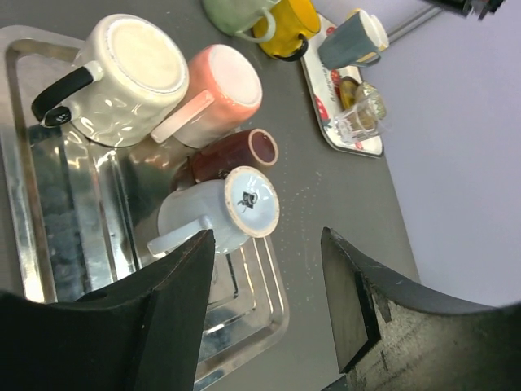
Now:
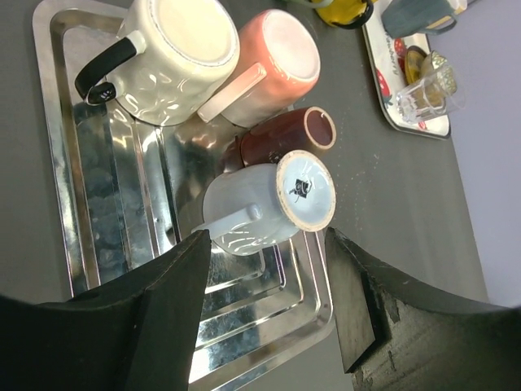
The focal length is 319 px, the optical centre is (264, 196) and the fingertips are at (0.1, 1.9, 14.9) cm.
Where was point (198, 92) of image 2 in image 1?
[151, 116]
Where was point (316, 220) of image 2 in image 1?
[262, 227]
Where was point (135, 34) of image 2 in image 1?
[92, 64]
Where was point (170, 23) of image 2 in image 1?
[125, 55]
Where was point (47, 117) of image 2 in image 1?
[1, 139]
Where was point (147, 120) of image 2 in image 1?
[102, 141]
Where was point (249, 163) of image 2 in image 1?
[201, 180]
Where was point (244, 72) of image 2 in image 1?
[193, 99]
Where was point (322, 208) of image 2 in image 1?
[268, 217]
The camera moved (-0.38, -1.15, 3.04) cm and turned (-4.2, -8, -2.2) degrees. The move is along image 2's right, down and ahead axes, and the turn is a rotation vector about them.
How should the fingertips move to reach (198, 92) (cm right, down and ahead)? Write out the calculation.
In image 1: (151, 116)
Lens distortion: small
Corrected for the turn = (151, 116) rotated by (4.2, 8, 2.2) degrees = (201, 91)
Parallax in x = 201 - 198 = 3 px, too small to triangulate
Depth by eye: about 25.0 cm
Right of the camera = (x - centre x) * depth / focal length = (198 - 264) * 25.0 / 319 = -5.2 cm
Down from the camera = (y - centre y) * depth / focal length = (92 - 196) * 25.0 / 319 = -8.2 cm
Offset = (right, down, depth) - fingertips = (-5.2, -8.2, 25.0) - (0.1, 1.9, 14.9) = (-5.3, -10.1, 10.1) cm
If I closed now, would that point be between the fingertips? no
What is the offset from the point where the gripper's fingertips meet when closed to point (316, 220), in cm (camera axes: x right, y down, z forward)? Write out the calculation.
In image 1: (262, 227)
Lens distortion: small
Corrected for the turn = (262, 227) rotated by (4.2, 8, 2.2) degrees = (306, 204)
Parallax in y = 204 - 220 = -16 px
Pixels from centre = 204 - 196 = 8 px
Depth = (focal length * move down - pixels from centre * move ahead) / parallax = (319 * (-1.15) - 8 * 3.04) / (-16) = (-366.85 - 24.32) / (-16) = -391.17 / (-16) = 24.4 cm
Right of the camera = (x - centre x) * depth / focal length = (316 - 264) * 24.4 / 319 = 4.0 cm
Down from the camera = (y - centre y) * depth / focal length = (220 - 196) * 24.4 / 319 = 1.8 cm
Offset = (right, down, depth) - fingertips = (4.0, 1.8, 24.4) - (0.1, 1.9, 14.9) = (3.9, -0.1, 9.5) cm
If I closed now, would that point be between the fingertips? no
